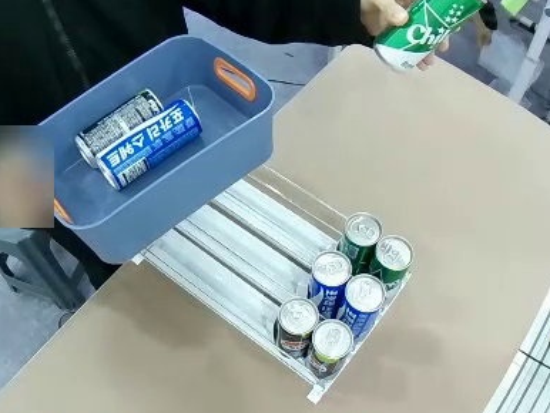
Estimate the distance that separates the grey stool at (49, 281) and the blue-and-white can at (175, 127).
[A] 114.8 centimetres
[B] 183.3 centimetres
A
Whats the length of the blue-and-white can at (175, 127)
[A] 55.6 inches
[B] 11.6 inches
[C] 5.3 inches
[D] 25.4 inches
C
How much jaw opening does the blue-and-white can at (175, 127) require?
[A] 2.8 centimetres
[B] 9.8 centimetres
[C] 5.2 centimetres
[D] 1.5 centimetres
C
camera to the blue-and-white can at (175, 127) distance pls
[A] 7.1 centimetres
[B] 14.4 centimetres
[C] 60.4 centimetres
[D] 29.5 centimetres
C
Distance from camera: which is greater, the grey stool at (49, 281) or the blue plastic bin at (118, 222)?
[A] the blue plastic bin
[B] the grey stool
B
